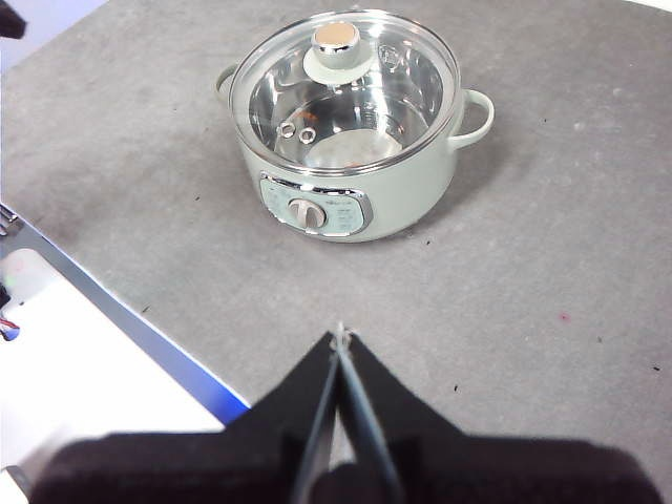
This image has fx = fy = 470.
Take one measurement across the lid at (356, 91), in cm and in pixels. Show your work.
Actual span ~ 23.5 cm
Edge pixels: (229, 103), (458, 82)
Span in pixels = sqrt((458 - 229)**2 + (103 - 82)**2) = 230 px
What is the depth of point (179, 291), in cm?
54.0
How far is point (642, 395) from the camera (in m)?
0.432
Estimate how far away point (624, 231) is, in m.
0.517
